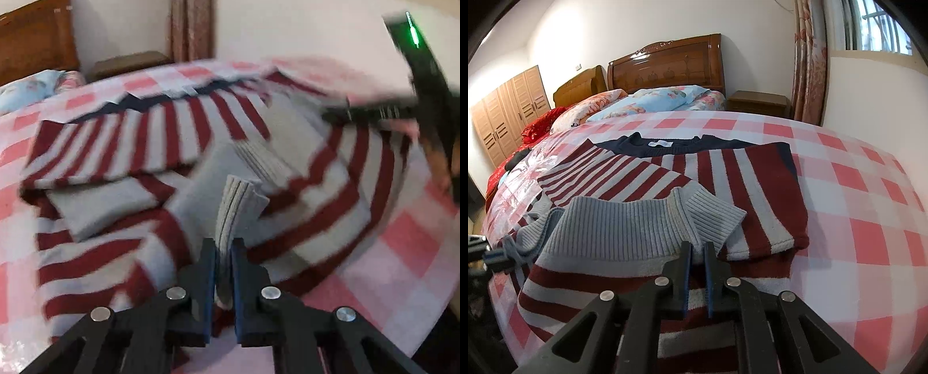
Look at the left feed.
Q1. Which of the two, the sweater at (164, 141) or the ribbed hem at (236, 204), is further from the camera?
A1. the sweater

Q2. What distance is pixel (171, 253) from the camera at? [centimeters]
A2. 11.8 centimeters

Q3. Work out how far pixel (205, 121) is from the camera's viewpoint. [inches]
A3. 9.0 inches

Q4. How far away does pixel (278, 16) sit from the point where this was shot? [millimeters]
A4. 732 millimeters

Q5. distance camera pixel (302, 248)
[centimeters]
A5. 13.9 centimeters

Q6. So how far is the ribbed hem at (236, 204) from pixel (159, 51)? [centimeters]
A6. 175.8 centimeters

